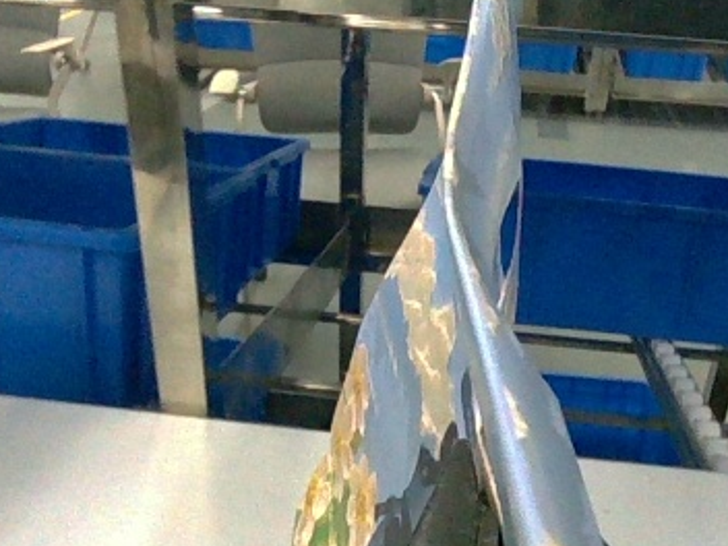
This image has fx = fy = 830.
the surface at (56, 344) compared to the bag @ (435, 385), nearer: The bag @ (435, 385)
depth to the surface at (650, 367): 96.5 cm
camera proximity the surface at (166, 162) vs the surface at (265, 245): The surface at (166, 162)
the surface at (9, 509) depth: 56.8 cm
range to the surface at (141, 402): 76.3 cm
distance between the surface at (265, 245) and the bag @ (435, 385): 103.4 cm
